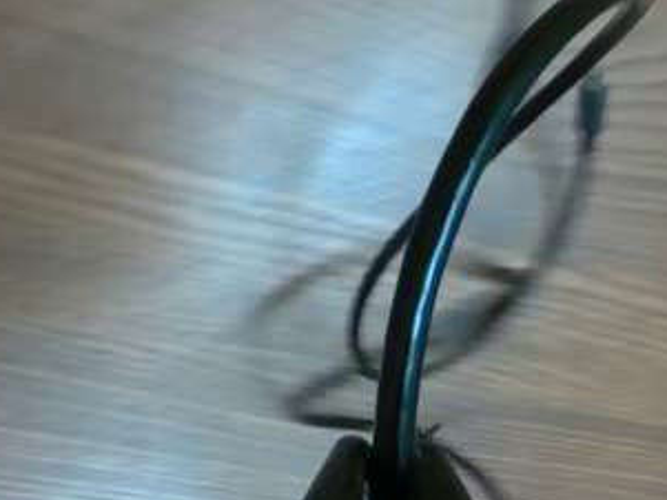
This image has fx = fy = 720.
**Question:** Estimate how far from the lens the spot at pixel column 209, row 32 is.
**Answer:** About 11.0 in

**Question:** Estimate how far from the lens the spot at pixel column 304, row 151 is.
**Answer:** About 11.6 in

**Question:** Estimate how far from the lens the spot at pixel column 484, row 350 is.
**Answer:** About 13.1 in

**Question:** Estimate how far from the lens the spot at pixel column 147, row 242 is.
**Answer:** About 11.3 in

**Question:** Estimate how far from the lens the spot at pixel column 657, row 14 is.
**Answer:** About 12.8 in

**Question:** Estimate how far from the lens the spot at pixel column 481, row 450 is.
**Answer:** About 13.5 in

